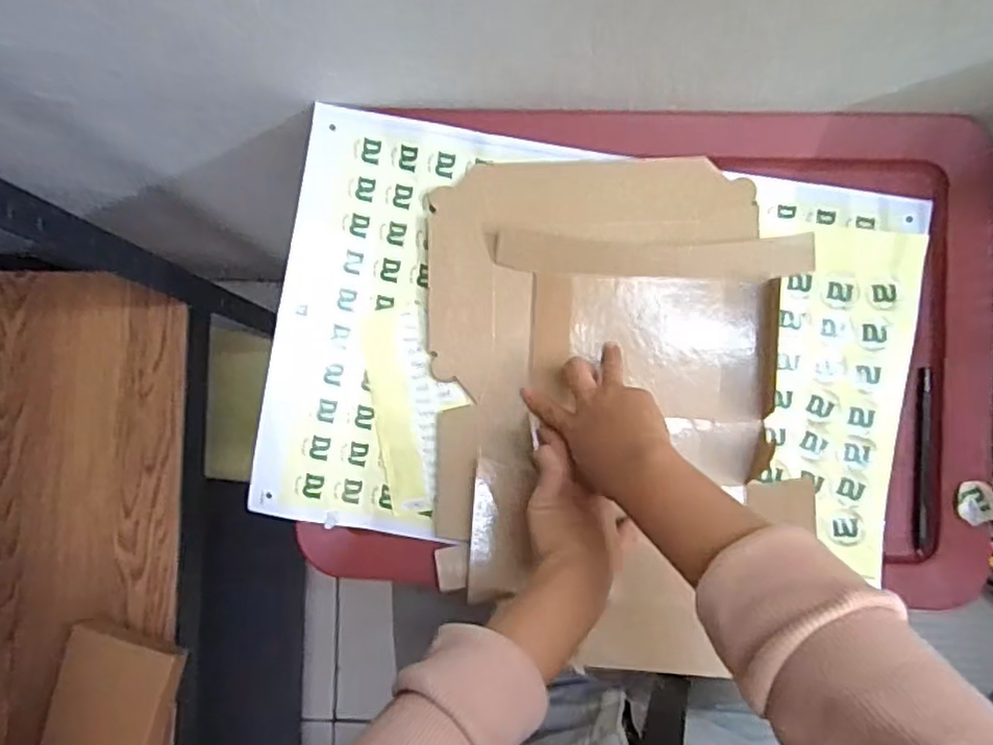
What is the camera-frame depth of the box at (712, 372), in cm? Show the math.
Opposite edges: (619, 159), (619, 670)
Real span across the view ≈ 38.7 cm
Span in the image = 670 - 159 = 511 px
Focal length ≈ 690 px
Distance from the camera = focal length * real span / span in the image = 690 * 38.7 / 511 = 52.3 cm
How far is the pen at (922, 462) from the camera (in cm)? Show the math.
Opposite edges: (923, 366), (922, 559)
Real span across the view ≈ 14.4 cm
Span in the image = sqrt((923 - 922)^2 + (559 - 366)^2) = 193 px
Distance from the camera = focal length * real span / span in the image = 690 * 14.4 / 193 = 51.5 cm
